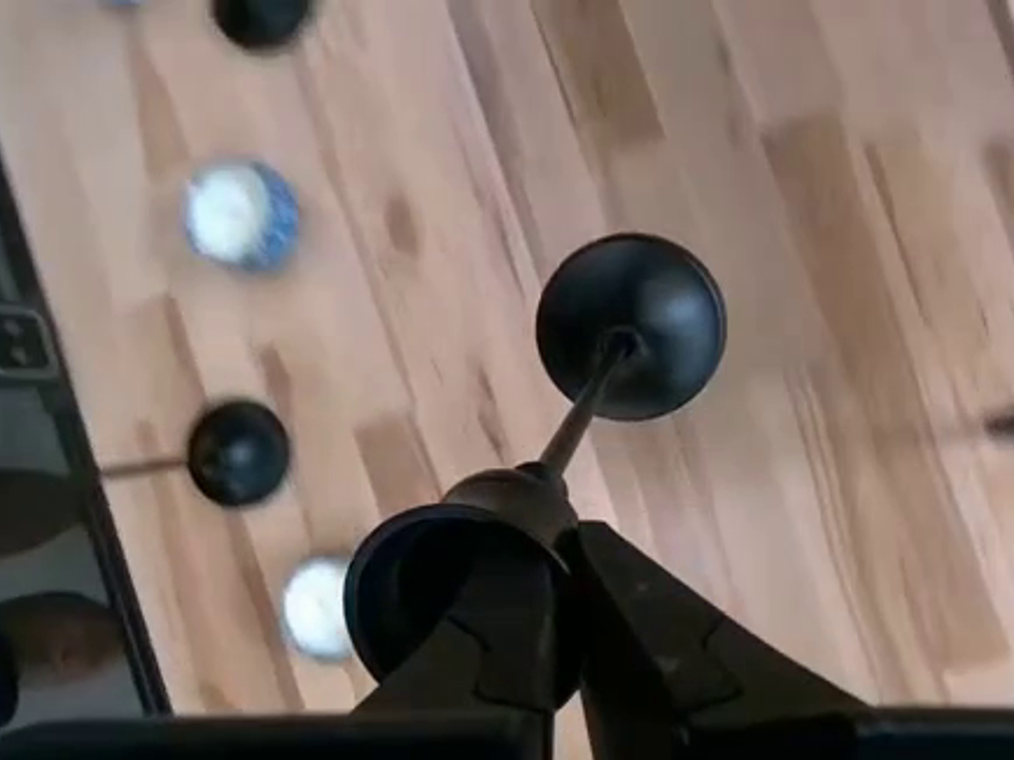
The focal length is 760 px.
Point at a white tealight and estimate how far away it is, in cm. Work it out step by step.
Position in the image: (229, 210)
Opposite edges: (228, 166), (228, 262)
Span in pixels = 262 - 166 = 96 px
True span ~ 5.3 cm
Distance from the camera = focal length * true span / span in pixels = 760 * 5.3 / 96 = 42.0 cm
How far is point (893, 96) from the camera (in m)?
0.37
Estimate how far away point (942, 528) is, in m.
0.38
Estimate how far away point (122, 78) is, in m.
0.48
